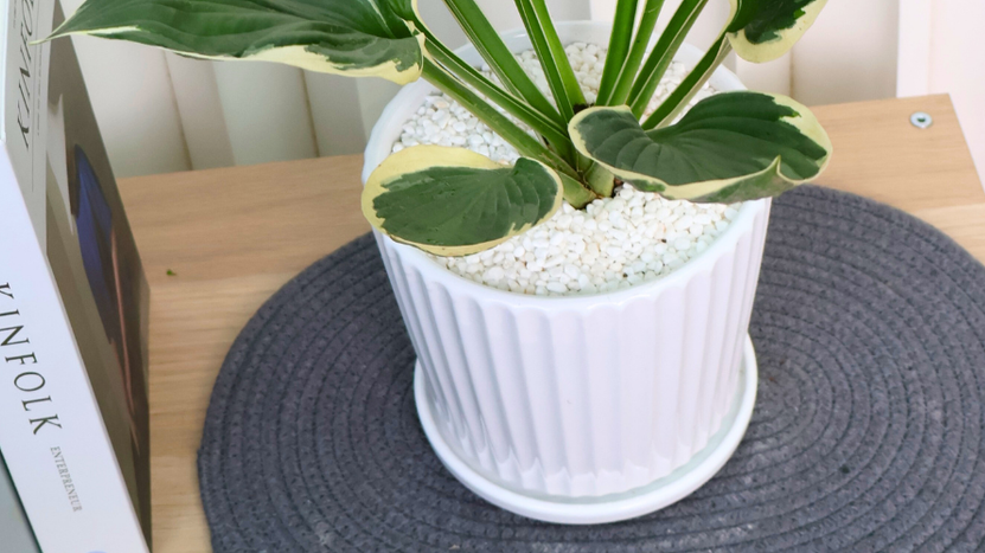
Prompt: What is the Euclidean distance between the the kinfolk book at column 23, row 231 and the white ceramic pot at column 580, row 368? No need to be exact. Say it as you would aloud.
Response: nineteen centimetres

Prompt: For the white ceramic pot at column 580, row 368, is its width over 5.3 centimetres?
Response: yep

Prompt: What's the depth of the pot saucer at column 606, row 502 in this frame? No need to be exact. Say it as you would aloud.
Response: seventy-five centimetres

